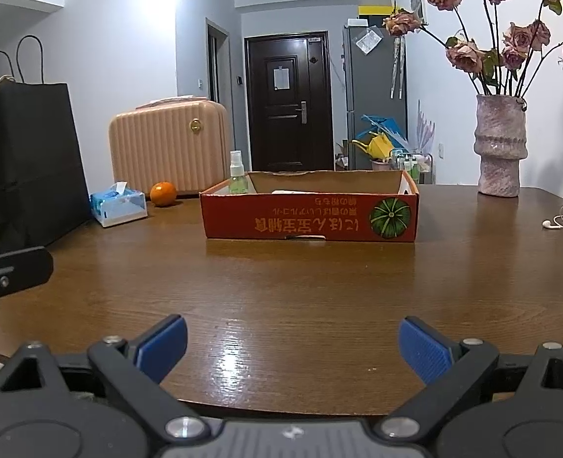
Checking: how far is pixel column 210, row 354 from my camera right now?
Close to 11 in.
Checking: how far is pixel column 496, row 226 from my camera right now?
Close to 22 in.
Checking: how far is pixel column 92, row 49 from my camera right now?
Close to 113 in.
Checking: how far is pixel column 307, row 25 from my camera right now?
Close to 177 in.
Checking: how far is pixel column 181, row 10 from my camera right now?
Close to 111 in.
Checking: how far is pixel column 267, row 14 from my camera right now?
Close to 178 in.
